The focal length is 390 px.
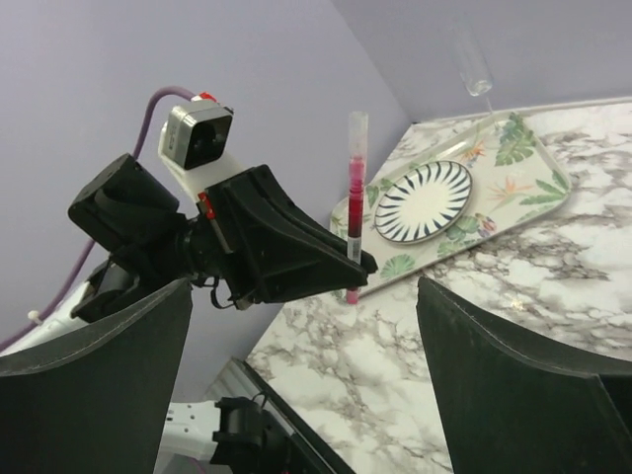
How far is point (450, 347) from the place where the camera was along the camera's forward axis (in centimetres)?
11.0

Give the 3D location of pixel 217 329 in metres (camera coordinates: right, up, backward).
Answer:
(-0.216, -0.193, -0.827)

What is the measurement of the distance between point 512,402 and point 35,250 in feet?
2.419

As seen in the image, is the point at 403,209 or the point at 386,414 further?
the point at 403,209

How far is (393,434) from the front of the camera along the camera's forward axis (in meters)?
0.525

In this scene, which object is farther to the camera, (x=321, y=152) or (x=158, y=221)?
(x=321, y=152)

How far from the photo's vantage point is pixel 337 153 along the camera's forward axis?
921 mm

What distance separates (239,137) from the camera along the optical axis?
0.784 metres

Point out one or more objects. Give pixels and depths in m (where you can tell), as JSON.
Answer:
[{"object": "leaf-patterned tray", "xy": [534, 167], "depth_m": 0.650}, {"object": "pen", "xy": [352, 197], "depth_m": 0.251}, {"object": "clear tube", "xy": [474, 69]}, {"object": "striped plate", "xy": [425, 200], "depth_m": 0.755}]

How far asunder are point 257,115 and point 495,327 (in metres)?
0.774

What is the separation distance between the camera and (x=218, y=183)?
10.93 inches

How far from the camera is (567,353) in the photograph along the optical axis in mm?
77

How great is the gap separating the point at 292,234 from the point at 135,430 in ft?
0.612

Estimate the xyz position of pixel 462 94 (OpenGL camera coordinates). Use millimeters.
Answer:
(317, 319, -848)

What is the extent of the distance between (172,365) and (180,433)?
0.443 m

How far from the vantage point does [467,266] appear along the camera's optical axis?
0.620 metres

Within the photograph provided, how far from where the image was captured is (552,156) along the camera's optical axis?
24.77 inches

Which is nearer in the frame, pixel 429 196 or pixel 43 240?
pixel 43 240
